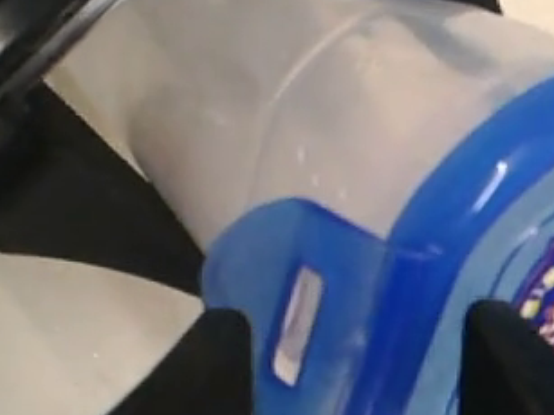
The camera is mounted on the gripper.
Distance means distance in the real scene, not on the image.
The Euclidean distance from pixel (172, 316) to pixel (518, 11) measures 15.8 centimeters.
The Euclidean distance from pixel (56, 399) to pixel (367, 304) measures 18.5 centimeters.
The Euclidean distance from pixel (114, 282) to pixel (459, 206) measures 18.8 centimeters.
